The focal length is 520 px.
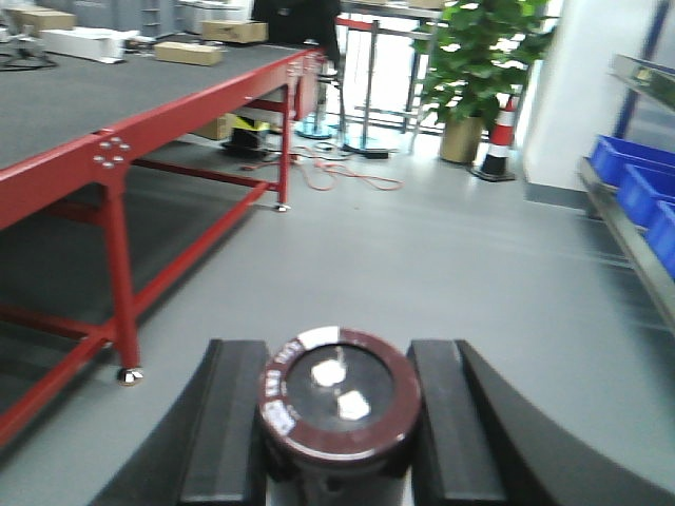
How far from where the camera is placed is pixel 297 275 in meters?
2.130

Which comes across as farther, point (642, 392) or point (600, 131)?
point (600, 131)

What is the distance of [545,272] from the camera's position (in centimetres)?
229.0

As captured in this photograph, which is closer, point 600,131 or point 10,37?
point 10,37

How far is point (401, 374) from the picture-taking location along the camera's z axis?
10.0cm

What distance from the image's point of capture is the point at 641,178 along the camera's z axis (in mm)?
2014

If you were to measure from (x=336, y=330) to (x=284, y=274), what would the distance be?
2.042m

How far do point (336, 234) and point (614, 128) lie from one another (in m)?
1.465

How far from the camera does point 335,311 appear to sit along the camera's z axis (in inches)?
76.42

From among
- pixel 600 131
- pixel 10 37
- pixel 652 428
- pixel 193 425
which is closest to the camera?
pixel 193 425

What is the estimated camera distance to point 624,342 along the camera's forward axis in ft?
6.297

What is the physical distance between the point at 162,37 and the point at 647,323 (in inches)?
93.96

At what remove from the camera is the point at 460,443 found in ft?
0.287

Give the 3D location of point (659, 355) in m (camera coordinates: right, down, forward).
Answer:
(1.143, 0.427, 1.872)

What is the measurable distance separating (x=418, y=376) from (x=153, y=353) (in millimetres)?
1722

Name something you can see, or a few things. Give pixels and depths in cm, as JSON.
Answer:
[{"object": "capacitor", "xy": [341, 401], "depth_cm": 9.3}]

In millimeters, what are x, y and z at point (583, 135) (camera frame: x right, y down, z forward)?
(1248, -511, 2671)

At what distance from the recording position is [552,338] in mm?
1904
